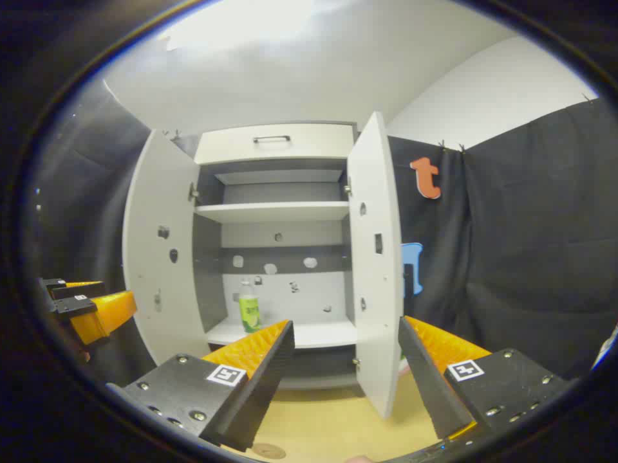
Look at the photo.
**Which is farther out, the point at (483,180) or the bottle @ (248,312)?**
It would be the point at (483,180).

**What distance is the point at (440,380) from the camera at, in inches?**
Depth: 2.1 in.

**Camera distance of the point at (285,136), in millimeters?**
The point at (285,136) sits about 580 mm away.

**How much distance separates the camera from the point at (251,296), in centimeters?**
That's 61.7 cm.

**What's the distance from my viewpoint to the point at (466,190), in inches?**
Estimated at 40.4 in.

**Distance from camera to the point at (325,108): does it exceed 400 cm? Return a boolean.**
false

